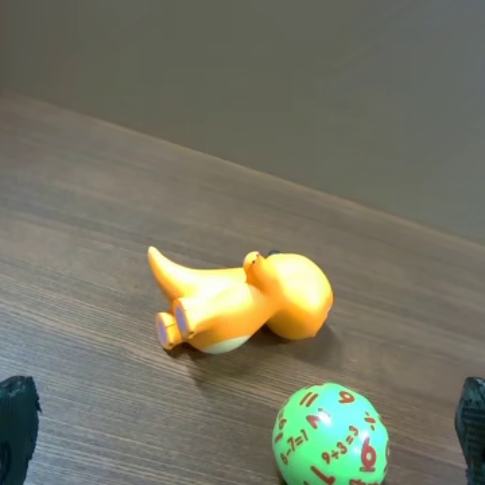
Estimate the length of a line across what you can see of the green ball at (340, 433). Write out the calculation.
Actual size ≈ 6.3 cm
Edges: (272, 433), (387, 433)
Apparent size = 387 - 272 = 115 px
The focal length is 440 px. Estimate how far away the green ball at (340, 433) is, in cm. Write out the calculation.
Depth = focal length * actual size / apparent size = 440 * 6.3 / 115 = 24.1 cm
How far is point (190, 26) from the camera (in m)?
0.548
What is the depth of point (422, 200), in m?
0.619
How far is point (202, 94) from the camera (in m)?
0.591
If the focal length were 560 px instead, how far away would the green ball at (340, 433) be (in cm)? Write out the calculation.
Depth = focal length * actual size / apparent size = 560 * 6.3 / 115 = 30.7 cm
